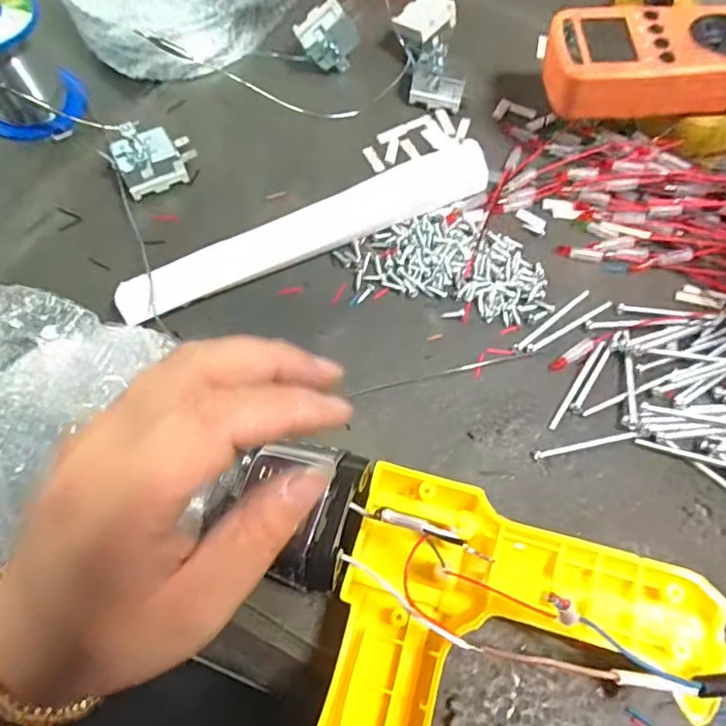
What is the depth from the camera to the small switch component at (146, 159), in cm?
33.6
